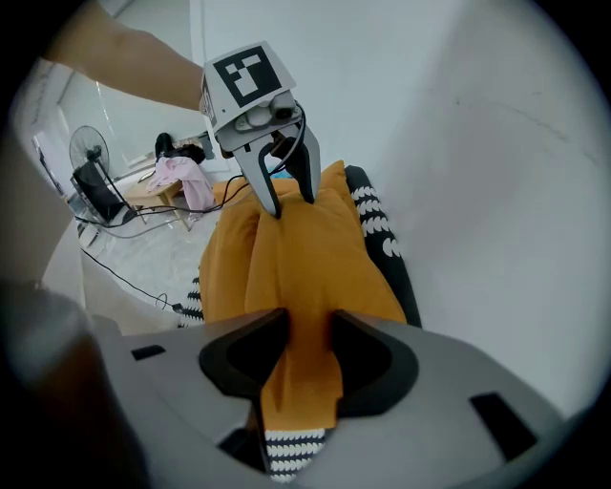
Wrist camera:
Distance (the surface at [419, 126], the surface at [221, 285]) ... 535 mm
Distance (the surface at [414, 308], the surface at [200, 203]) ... 1613 mm
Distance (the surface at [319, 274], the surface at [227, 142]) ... 164 mm
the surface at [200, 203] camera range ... 1155 mm
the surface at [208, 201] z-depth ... 1251 mm
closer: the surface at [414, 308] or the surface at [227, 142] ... the surface at [227, 142]
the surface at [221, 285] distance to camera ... 286 mm
